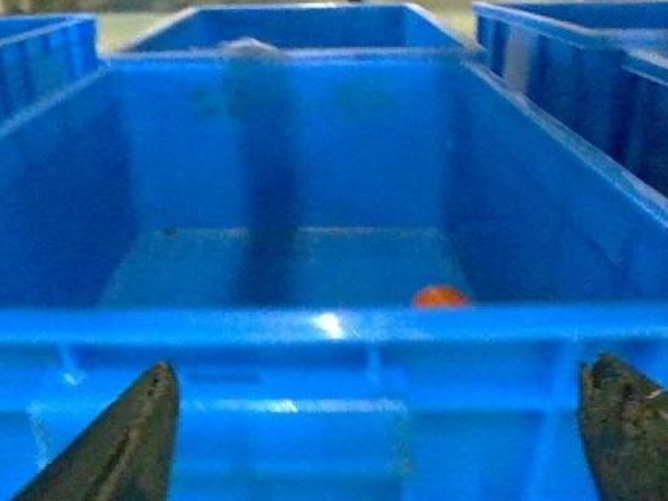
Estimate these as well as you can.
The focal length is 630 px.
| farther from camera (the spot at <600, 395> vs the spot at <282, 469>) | The spot at <282, 469>. |
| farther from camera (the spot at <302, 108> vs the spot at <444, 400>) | The spot at <302, 108>. |
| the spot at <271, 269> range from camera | 54 cm. |
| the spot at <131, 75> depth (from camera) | 54 cm. |
